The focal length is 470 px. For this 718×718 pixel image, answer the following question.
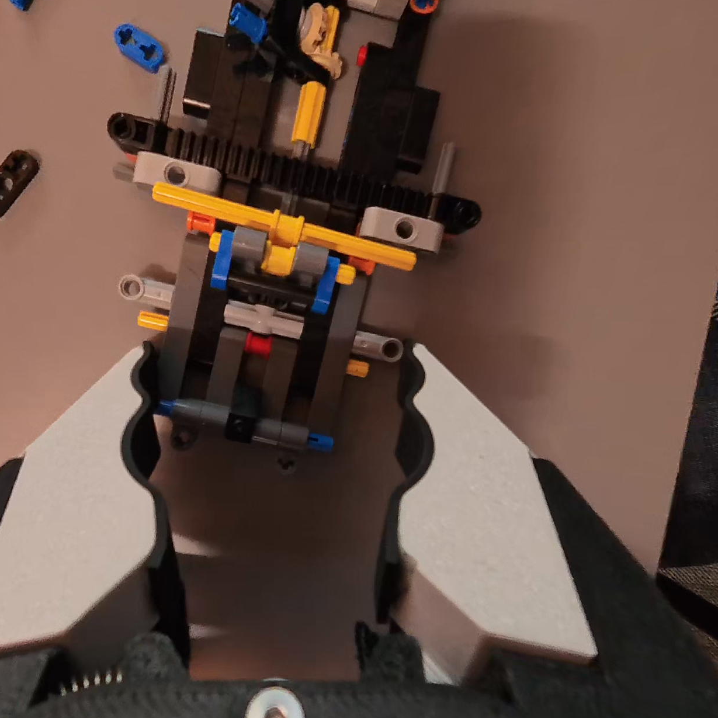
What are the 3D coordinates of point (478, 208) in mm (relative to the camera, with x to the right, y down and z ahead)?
(31, -41, 143)

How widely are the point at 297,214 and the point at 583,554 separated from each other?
0.361ft

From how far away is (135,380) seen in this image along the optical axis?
10.5cm

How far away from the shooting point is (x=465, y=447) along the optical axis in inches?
3.77

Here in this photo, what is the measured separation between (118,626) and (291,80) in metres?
0.146

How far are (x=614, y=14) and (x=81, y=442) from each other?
191 millimetres

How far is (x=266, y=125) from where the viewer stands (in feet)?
0.466

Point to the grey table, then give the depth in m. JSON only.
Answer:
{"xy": [568, 76], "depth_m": 0.163}

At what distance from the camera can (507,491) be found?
0.086 meters

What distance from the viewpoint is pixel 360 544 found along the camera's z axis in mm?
157

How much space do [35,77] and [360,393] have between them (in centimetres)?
13.9

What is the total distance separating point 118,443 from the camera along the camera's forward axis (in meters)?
0.085

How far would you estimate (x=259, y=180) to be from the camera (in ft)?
0.431

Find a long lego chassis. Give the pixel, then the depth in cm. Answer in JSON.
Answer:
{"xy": [276, 173], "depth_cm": 13.3}

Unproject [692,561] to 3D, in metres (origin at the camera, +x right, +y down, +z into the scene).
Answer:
(0.178, 0.114, 0.287)

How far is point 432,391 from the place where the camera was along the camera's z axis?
0.112 metres
